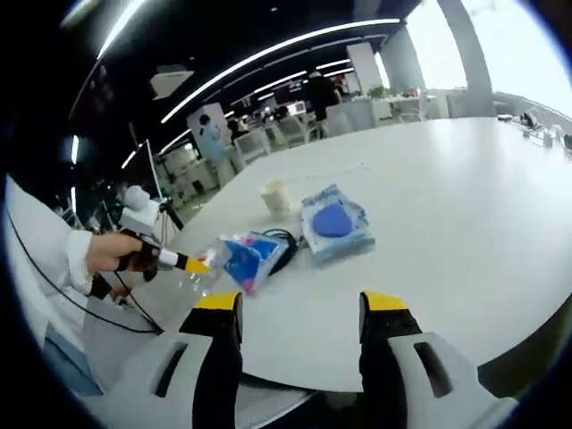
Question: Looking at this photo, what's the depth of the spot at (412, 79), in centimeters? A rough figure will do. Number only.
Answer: 333

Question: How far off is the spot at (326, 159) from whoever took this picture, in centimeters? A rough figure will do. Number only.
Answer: 77

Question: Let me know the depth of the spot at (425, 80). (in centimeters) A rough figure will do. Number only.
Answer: 277

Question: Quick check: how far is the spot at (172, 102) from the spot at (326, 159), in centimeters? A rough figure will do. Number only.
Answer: 497

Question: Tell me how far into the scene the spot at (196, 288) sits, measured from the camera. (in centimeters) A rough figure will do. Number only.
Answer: 35

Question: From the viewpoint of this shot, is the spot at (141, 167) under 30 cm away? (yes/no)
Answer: No.

